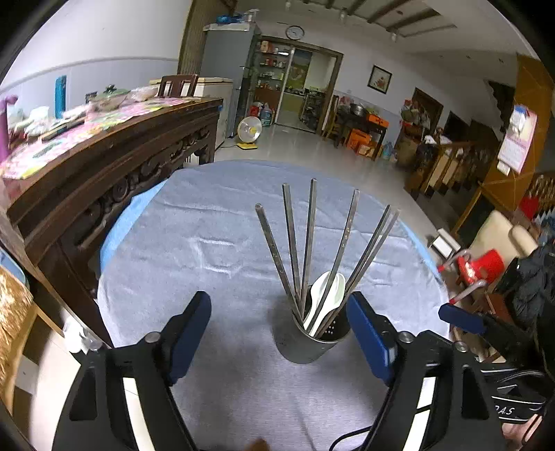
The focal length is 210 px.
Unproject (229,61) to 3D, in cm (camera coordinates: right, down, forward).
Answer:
(-59.0, -222.3, 195.5)

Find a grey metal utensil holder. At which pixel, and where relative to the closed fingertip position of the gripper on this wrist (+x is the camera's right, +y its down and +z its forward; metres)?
(307, 341), offset (0.035, 0.081, 0.087)

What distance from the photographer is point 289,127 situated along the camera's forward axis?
4.107 meters

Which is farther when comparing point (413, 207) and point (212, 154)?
point (413, 207)

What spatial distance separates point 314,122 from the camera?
432.6 centimetres

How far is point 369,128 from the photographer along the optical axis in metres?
3.447

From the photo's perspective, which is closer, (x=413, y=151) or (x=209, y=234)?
(x=209, y=234)

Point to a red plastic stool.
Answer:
[475,267]

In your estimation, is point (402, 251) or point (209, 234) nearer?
point (209, 234)

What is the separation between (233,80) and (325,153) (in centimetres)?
182.1

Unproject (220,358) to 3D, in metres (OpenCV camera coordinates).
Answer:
(-0.077, 0.166, 0.252)

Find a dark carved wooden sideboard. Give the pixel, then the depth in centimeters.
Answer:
[114,166], 32.8 centimeters

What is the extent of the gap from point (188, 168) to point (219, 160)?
5.549 ft

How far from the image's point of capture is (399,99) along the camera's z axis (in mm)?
3322

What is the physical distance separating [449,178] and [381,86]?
248.9 centimetres

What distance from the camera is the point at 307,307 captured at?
0.253 metres

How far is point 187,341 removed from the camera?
75 millimetres

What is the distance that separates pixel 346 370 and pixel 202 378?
0.210 m

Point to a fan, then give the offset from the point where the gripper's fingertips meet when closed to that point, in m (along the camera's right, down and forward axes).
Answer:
[250, 130], offset (-0.323, -1.361, 2.243)

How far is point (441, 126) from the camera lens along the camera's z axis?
3.397m

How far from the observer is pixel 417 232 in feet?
6.374
